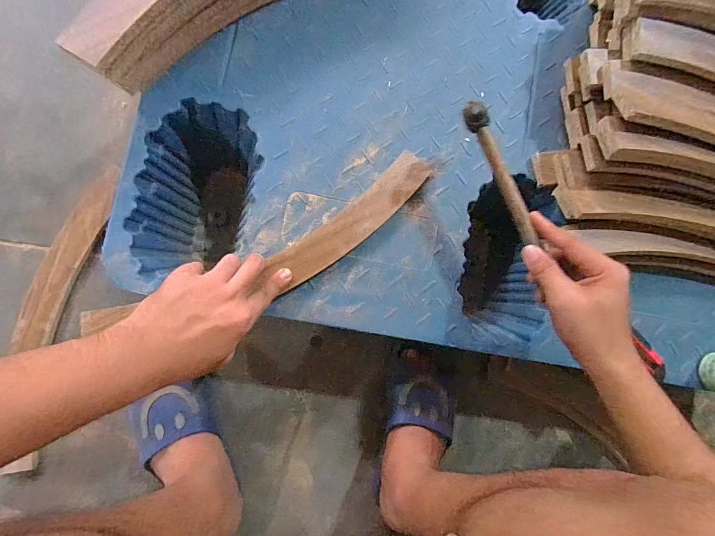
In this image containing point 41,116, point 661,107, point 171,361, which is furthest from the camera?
point 41,116

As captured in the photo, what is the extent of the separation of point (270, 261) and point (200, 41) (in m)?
0.294

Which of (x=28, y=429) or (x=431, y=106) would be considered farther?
(x=431, y=106)

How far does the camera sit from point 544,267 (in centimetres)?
39.2

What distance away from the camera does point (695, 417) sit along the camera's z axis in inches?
26.54

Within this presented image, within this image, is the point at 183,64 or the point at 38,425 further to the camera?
the point at 183,64

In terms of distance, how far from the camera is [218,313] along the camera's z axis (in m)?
0.355

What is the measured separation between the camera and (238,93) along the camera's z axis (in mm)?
484

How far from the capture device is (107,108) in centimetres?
59.0

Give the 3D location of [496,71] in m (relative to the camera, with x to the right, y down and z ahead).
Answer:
(0.194, -0.274, 0.528)

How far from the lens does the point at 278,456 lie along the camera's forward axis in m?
0.580

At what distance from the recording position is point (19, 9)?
1.922ft

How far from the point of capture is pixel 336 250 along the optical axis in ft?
1.528

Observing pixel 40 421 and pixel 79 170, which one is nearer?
pixel 40 421

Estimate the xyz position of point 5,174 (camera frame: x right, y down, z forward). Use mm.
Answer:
(-526, -140, 565)

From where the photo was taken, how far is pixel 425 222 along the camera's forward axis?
0.493 m

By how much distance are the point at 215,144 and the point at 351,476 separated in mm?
535

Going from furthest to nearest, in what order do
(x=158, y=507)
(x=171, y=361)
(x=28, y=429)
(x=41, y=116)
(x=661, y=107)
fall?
(x=41, y=116), (x=661, y=107), (x=158, y=507), (x=171, y=361), (x=28, y=429)

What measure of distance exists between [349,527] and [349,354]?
0.258 m

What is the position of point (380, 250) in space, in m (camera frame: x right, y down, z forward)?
(0.029, -0.023, 0.484)

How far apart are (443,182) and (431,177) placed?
0.058ft

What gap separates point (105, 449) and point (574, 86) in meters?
0.829

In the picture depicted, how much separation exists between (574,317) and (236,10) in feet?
1.743
